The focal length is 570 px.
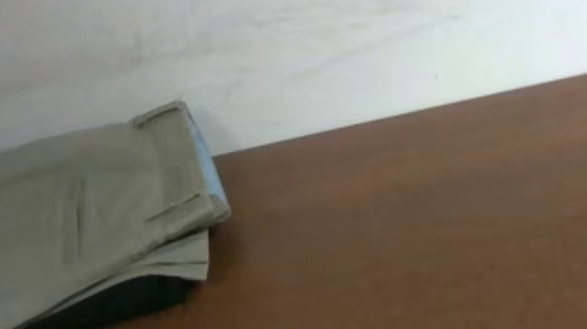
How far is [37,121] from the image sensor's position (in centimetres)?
62.3

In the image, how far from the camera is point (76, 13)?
0.57 meters

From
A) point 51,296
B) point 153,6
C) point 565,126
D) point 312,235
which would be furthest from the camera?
point 153,6

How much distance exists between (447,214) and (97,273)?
0.26m

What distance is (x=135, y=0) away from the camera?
0.57 meters

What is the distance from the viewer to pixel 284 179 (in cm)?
55.2

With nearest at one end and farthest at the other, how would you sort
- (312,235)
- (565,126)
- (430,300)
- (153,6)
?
(430,300) → (312,235) → (565,126) → (153,6)

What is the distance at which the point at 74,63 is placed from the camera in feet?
1.96

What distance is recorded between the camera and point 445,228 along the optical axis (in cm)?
41.8

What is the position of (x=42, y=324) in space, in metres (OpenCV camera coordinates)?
(-0.170, 0.110, 0.403)

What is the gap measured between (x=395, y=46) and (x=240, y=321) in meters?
0.34

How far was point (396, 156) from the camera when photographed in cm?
53.8

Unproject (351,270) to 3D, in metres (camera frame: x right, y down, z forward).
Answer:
(0.042, 0.076, 0.402)

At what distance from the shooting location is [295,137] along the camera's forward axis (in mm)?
635

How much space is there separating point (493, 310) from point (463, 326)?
0.02 meters

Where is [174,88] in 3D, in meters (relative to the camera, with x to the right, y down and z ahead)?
(-0.121, -0.078, 0.609)

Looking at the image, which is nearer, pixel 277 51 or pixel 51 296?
pixel 51 296

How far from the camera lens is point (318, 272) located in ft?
1.35

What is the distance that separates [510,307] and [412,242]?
0.320 ft

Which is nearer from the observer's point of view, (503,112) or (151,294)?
(151,294)

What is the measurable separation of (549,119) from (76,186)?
43.5cm

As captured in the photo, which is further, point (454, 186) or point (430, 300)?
point (454, 186)

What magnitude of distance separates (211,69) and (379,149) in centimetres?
19.1
